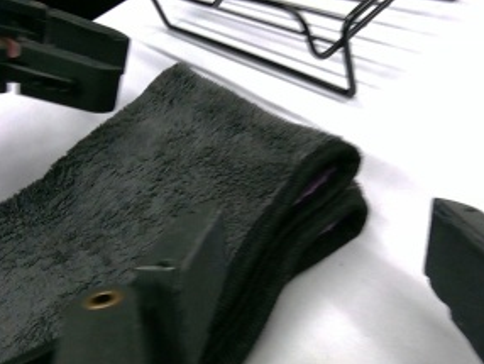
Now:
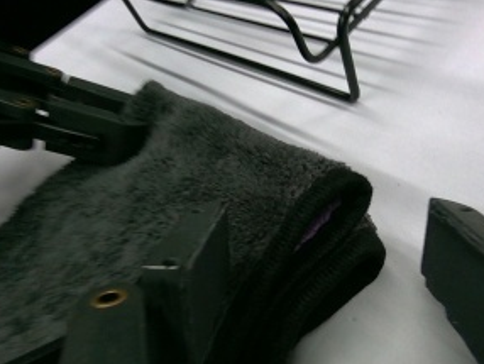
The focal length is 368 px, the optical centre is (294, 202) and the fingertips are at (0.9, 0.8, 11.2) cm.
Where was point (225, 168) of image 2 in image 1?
[241, 142]
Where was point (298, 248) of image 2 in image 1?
[299, 201]
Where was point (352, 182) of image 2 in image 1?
[346, 150]
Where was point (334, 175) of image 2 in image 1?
[332, 143]
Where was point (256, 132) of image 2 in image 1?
[267, 115]
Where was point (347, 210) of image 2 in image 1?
[340, 174]
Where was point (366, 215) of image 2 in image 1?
[354, 179]
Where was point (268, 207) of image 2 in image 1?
[276, 170]
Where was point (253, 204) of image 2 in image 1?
[264, 168]
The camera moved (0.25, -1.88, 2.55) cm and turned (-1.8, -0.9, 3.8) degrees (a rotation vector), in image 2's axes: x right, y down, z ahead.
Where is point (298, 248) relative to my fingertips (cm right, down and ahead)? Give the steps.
Match in image 1: (299, 201)
Lens distortion: small
Without the rotation = (299, 201) rotated by (1.8, 0.9, -3.8) degrees = (304, 189)
Disparity in y = 189 - 248 = -59 px
Pixels from centre = 189 - 202 = -13 px
Depth = (focal length * move down - pixels from centre * move ahead) / disparity = (368 * (-1.88) - (-13) * 2.55) / (-59) = (-691.84 - (-33.15)) / (-59) = -658.69 / (-59) = 11.2 cm
Right of the camera = (x - centre x) * depth / focal length = (298 - 294) * 11.2 / 368 = 0.1 cm
Down from the camera = (y - centre y) * depth / focal length = (248 - 202) * 11.2 / 368 = 1.4 cm
Offset = (right, down, depth) - fingertips = (0.1, 1.4, 11.2) - (0.9, 0.8, 11.2) = (-0.8, 0.6, 0.0) cm
Between the fingers? yes
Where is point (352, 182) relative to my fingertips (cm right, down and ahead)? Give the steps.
Match in image 1: (346, 150)
Lens distortion: small
Without the rotation = (346, 150) rotated by (1.8, 0.9, -3.8) degrees = (348, 134)
Disparity in y = 134 - 182 = -48 px
Pixels from centre = 134 - 202 = -68 px
Depth = (focal length * move down - pixels from centre * move ahead) / disparity = (368 * (-1.88) - (-68) * 2.55) / (-48) = (-691.84 - (-173.4)) / (-48) = -518.44 / (-48) = 10.8 cm
Right of the camera = (x - centre x) * depth / focal length = (352 - 294) * 10.8 / 368 = 1.7 cm
Down from the camera = (y - centre y) * depth / focal length = (182 - 202) * 10.8 / 368 = -0.6 cm
Offset = (right, down, depth) - fingertips = (1.7, -0.6, 10.8) - (0.9, 0.8, 11.2) = (0.8, -1.4, -0.4) cm
Between the fingers? maybe
